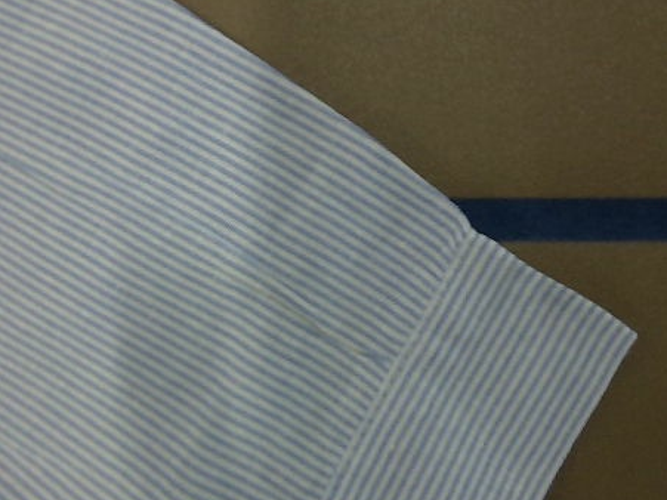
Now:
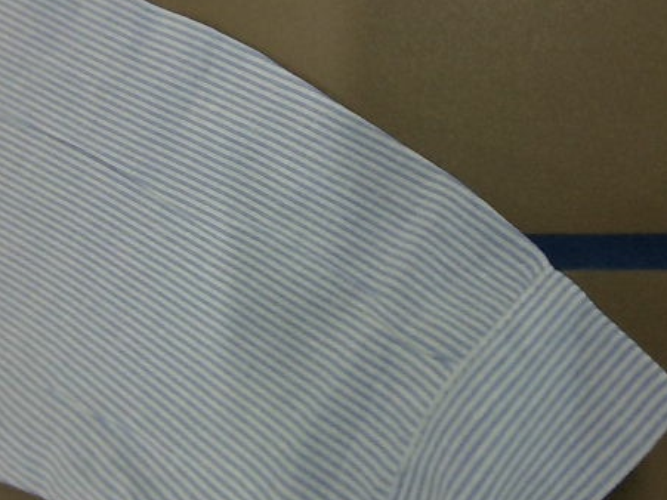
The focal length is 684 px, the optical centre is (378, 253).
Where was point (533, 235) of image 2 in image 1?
[466, 198]
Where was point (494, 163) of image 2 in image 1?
[422, 111]
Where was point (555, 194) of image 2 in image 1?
[495, 149]
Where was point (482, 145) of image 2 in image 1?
[407, 89]
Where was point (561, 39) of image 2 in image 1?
out of view
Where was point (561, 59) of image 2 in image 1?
out of view
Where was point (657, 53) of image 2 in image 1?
out of view
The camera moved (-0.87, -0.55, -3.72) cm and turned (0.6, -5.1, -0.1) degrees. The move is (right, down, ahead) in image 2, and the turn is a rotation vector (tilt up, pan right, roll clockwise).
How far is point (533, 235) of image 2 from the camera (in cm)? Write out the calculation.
Same point in image 1: (466, 198)
Lens distortion: small
With the camera's turn undone = (466, 198) rotated by (-0.6, 5.1, 0.1) degrees = (529, 205)
Shift in y = 205 - 235 = -30 px
Pixels from centre = 205 - 253 = -48 px
Depth = (focal length * move down - pixels from centre * move ahead) / shift = (684 * (-0.55) - (-48) * (-3.72)) / (-30) = (-376.2 - 178.56) / (-30) = -554.76 / (-30) = 18.5 cm
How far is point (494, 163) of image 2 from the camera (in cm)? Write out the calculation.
Same point in image 1: (422, 111)
Lens distortion: small
With the camera's turn undone = (422, 111) rotated by (-0.6, 5.1, 0.1) degrees = (484, 117)
Shift in y = 117 - 163 = -46 px
Pixels from centre = 117 - 253 = -136 px
Depth = (focal length * move down - pixels from centre * move ahead) / shift = (684 * (-0.55) - (-136) * (-3.72)) / (-46) = (-376.2 - 505.92) / (-46) = -882.12 / (-46) = 19.2 cm
